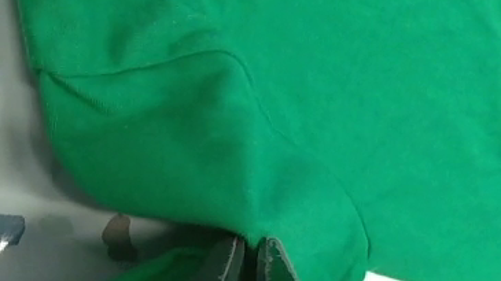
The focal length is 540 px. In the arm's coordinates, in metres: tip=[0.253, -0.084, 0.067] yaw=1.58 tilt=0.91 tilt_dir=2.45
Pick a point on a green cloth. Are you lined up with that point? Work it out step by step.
Green cloth: pixel (356, 43)
Going straight down, the gripper lands at: (189, 217)
Error right in the image ≈ 0.111 m
Error up in the image ≈ 0.057 m
Image right, in the arm's axes = (cos(yaw), sin(yaw)) = (cos(1.58), sin(1.58)) = (-0.009, 1.000)
Image up, in the arm's axes = (-sin(yaw), cos(yaw)) = (-1.000, -0.009)
Move = error right · image right + error up · image up = 0.111 · (-0.009, 1.000) + 0.057 · (-1.000, -0.009) = (-0.058, 0.110) m
Target = tip + move = (0.253, -0.084) + (-0.058, 0.110) = (0.195, 0.026) m
Distance to move = √((-0.058)² + 0.110²) = 0.124 m
Lined up (within 0.02 m)? 0.124 ≥ 0.02, so no
